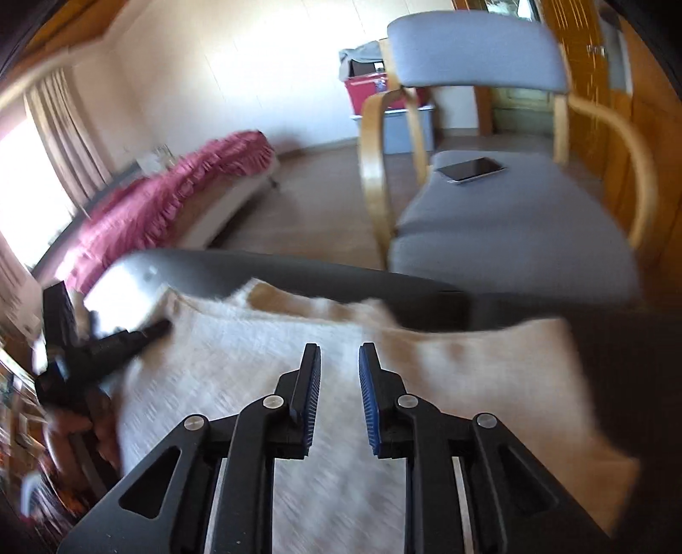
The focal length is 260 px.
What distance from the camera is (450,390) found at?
12.2 cm

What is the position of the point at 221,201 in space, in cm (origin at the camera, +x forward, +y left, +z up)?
(142.9, 69.7, 50.1)

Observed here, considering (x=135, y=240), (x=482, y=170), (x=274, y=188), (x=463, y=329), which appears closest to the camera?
(x=463, y=329)

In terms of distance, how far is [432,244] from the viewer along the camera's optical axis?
371 mm

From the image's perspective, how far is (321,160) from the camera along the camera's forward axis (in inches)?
83.63

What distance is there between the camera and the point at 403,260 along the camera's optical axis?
0.378m

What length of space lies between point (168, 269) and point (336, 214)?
110.6 cm

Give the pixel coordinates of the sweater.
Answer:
[469,375]

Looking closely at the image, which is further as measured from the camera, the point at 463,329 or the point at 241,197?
the point at 241,197

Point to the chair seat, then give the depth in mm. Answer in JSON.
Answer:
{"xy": [533, 222], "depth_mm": 328}

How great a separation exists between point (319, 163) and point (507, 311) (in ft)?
7.161

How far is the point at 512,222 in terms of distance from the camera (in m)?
0.342

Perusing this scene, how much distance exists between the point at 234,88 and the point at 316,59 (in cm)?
92.1

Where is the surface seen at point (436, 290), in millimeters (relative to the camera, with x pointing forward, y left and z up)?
(214, -87, -6)

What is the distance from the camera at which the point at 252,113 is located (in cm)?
216.9

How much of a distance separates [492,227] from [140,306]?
594mm

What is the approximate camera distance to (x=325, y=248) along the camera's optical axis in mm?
1221

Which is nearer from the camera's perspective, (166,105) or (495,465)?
(495,465)

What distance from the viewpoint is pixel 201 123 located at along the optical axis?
2340 millimetres
